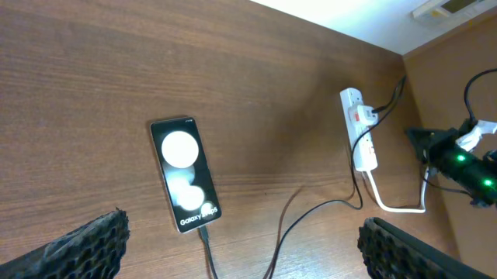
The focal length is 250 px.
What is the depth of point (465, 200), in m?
0.768
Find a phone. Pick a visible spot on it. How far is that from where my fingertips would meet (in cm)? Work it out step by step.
Where the fingertips would meet: at (246, 229), depth ≈ 9.5 cm
Phone: at (189, 183), depth ≈ 37.8 cm
Forward = object depth - fingertip depth = 37.8 - 9.5 = 28.3 cm
Right of the fingertips ≈ -8.9 cm
Down from the fingertips ≈ 3.1 cm
Straight-line distance = √(forward² + right² + down²) = √(28.3² + (-8.9)² + 3.1²) = 29.8 cm
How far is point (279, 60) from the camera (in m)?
0.560
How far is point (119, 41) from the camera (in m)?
0.383
